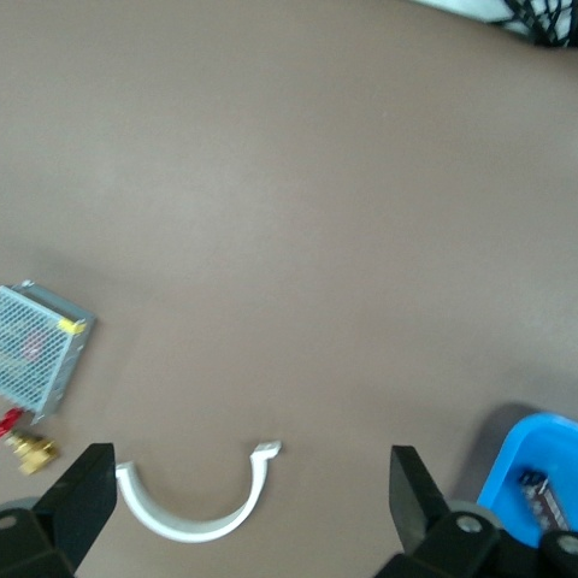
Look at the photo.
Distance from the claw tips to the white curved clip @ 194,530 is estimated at 0.414m.
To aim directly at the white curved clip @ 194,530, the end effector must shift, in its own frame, down.
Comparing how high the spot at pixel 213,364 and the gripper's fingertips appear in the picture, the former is higher.
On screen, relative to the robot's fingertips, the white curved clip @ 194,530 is lower.
